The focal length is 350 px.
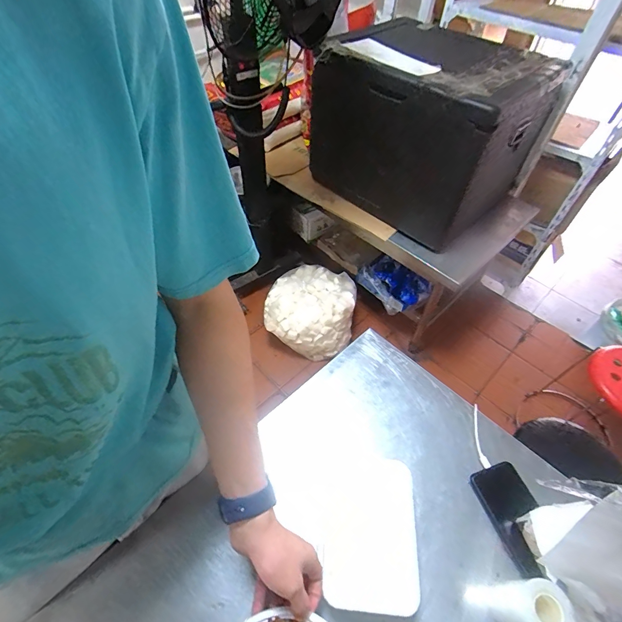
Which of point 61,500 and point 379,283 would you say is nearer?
point 61,500

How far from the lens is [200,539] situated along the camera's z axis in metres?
0.484

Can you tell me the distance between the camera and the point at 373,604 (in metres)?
0.401

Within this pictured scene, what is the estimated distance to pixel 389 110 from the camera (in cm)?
113.9

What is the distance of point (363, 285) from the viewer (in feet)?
5.486

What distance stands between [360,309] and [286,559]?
1.491 metres

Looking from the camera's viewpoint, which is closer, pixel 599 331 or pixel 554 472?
pixel 554 472

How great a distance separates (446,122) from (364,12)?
731 mm

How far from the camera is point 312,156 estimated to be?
145.4 centimetres

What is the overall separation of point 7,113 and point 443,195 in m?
1.245

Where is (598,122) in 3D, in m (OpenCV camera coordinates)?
(1.308, -0.857, 1.604)

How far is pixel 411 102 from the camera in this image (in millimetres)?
1074

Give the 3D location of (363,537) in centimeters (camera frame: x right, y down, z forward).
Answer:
(6.6, 28.1, 43.9)

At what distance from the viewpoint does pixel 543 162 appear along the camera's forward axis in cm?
161.2

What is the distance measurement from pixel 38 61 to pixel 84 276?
0.344 feet

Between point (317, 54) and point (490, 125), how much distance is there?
25.85 inches

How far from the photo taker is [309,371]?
1.609m

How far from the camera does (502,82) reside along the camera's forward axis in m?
1.053

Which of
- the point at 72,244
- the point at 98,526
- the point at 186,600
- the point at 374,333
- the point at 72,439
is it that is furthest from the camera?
the point at 374,333

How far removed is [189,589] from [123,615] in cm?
8.1

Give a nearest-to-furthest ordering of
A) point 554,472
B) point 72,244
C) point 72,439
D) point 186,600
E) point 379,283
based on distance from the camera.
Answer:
point 72,244 < point 72,439 < point 186,600 < point 554,472 < point 379,283

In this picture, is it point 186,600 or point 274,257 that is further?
point 274,257

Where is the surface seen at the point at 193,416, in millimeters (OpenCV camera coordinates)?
(-147, 132, 442)
